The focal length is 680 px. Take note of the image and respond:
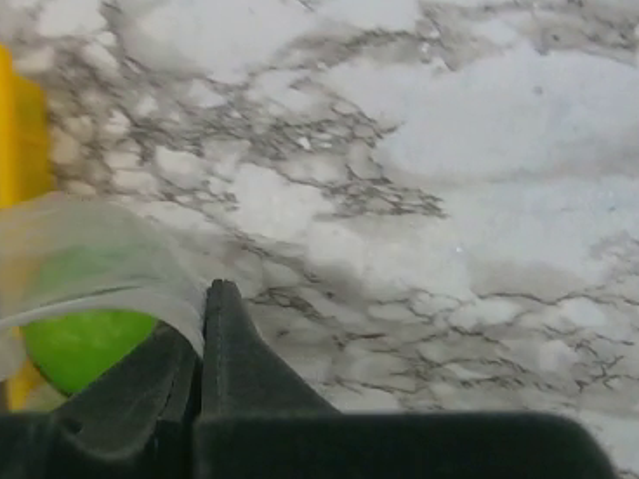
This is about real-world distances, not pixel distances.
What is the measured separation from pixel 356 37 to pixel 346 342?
0.177m

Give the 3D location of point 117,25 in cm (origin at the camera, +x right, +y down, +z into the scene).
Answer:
(-13.8, -14.7, 44.7)

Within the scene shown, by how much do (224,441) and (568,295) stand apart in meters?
0.354

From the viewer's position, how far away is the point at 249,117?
1.364 feet

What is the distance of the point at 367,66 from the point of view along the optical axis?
1.307ft

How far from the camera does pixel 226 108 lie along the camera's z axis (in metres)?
0.421

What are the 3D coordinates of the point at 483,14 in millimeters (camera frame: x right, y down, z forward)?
(90, -125, 383)

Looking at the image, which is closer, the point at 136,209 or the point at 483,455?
the point at 483,455

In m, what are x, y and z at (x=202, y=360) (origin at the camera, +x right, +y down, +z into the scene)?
(-0.017, 0.017, 0.099)

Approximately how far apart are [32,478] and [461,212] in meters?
0.359

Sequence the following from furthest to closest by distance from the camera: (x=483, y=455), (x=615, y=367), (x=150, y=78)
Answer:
1. (x=150, y=78)
2. (x=615, y=367)
3. (x=483, y=455)

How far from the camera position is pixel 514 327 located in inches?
14.49

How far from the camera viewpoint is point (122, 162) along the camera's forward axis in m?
0.438

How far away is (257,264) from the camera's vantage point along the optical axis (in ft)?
1.336

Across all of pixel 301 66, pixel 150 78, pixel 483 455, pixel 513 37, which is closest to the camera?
pixel 483 455

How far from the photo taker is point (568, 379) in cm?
35.9

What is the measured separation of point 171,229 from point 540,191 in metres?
0.216

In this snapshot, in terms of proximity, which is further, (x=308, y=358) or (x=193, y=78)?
(x=193, y=78)

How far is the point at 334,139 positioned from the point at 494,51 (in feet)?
0.327

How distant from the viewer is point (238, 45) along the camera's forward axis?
1.383 feet

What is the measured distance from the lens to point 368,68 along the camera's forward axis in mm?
398

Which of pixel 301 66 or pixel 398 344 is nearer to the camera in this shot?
pixel 398 344

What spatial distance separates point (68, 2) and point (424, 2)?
249 millimetres
